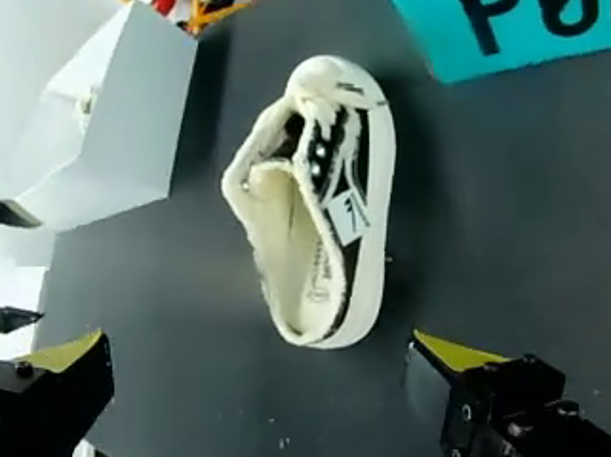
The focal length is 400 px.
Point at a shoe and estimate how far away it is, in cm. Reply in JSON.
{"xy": [318, 206], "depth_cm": 26.4}
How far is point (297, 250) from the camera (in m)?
0.323
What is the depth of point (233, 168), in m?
0.302
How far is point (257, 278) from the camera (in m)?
0.383
